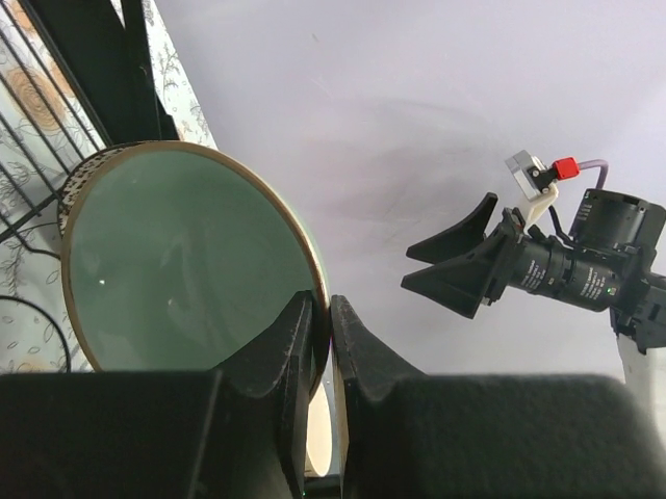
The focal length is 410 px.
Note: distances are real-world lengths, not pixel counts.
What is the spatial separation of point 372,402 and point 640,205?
0.468m

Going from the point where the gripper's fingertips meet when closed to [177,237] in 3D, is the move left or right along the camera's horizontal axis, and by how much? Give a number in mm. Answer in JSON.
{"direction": "left", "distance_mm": 58}

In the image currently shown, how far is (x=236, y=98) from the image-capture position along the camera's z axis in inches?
20.29

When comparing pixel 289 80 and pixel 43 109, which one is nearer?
pixel 43 109

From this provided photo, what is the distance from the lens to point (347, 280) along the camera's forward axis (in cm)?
67.6

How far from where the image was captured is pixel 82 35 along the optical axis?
231mm

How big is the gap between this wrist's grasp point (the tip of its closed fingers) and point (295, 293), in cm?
1.1

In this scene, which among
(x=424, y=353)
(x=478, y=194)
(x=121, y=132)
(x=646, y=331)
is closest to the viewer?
(x=121, y=132)

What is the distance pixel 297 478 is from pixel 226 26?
1.656 feet

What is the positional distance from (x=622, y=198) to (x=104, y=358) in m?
0.458

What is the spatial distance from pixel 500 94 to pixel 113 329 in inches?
19.93

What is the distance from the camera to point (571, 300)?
416 mm

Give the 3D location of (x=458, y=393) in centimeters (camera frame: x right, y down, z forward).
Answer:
(1.1, 1.1, 3.3)

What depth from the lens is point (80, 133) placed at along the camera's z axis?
277mm

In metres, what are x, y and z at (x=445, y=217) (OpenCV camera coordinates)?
(0.179, -0.053, 0.603)

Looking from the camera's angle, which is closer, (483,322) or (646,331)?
(646,331)

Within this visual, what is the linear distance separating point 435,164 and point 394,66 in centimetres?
14.2

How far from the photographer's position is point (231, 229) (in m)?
0.154

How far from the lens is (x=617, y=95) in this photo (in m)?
0.495

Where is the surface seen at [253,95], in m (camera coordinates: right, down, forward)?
(-0.090, -0.200, 0.513)

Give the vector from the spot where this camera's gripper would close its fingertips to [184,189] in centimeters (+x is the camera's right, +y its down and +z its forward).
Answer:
(-5.0, -4.1, -0.1)

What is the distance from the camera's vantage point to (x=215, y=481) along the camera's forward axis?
4.1 centimetres

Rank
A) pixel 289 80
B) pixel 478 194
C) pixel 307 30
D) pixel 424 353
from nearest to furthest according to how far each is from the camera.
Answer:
pixel 307 30
pixel 289 80
pixel 478 194
pixel 424 353

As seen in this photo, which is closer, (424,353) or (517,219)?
(517,219)

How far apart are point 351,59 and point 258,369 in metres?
0.484

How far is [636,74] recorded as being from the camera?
0.482 m

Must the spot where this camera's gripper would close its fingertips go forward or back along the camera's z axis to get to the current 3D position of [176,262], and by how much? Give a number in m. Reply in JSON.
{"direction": "forward", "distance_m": 0.021}
